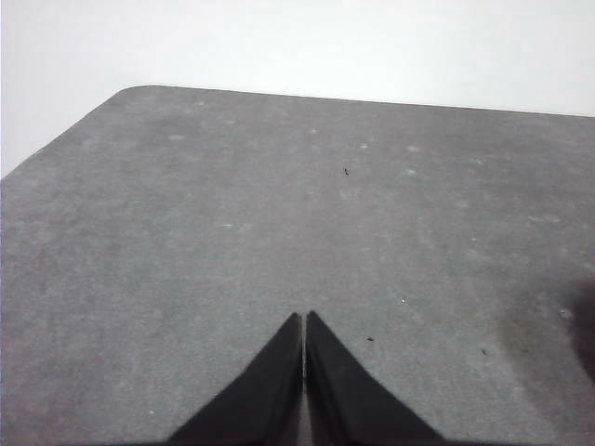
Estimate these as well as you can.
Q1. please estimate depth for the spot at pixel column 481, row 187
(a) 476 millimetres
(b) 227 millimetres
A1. (a) 476 millimetres

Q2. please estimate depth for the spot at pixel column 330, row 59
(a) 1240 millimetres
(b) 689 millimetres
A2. (b) 689 millimetres

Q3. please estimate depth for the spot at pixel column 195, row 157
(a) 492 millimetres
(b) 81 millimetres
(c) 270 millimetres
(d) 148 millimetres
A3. (a) 492 millimetres

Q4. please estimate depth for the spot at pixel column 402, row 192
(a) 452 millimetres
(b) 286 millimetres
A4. (a) 452 millimetres

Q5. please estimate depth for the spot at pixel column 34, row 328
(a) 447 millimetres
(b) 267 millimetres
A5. (b) 267 millimetres

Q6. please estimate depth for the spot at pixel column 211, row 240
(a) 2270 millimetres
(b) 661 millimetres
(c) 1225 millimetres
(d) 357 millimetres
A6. (d) 357 millimetres

